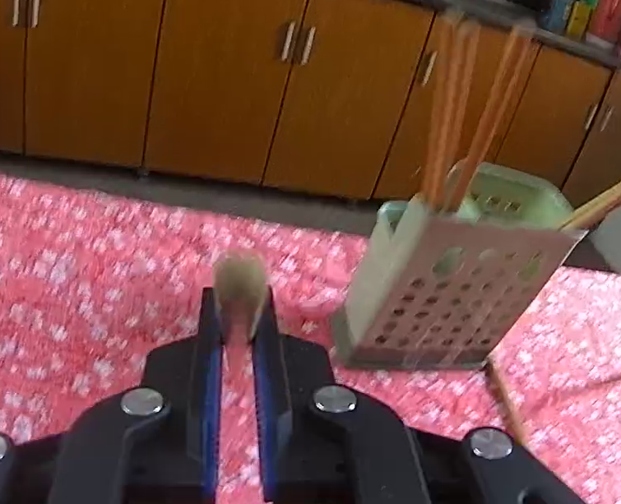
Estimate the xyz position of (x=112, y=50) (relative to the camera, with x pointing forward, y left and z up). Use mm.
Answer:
(1234, 540, 550)

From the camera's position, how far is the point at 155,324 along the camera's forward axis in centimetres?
33.8

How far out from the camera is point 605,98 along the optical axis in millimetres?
1615

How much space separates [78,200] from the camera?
0.41 meters

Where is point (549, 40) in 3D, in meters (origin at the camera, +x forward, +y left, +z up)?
(1.444, -0.822, 0.660)

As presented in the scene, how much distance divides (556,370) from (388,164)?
1.30 metres

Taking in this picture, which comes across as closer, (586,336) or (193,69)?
(586,336)

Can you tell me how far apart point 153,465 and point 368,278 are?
277 millimetres

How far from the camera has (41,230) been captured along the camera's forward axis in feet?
1.20

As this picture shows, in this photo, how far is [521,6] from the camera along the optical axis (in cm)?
187.0

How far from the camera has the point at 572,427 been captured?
0.37m

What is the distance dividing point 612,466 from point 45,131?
156.0cm

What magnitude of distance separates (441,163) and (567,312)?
350mm

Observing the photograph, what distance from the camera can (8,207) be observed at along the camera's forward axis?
1.220 ft

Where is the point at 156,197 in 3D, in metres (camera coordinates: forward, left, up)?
(1.501, 0.472, 0.163)

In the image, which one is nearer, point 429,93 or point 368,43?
point 368,43

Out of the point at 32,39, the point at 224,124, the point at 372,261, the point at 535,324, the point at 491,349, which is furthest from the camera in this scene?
the point at 224,124

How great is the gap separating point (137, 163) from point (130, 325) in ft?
4.17

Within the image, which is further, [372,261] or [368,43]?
[368,43]

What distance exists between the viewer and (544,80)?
153.2cm

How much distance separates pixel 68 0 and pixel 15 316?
1163 mm

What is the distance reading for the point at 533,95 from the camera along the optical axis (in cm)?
156.5

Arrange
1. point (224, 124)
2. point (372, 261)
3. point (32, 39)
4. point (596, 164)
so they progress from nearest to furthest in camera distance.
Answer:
1. point (372, 261)
2. point (32, 39)
3. point (224, 124)
4. point (596, 164)
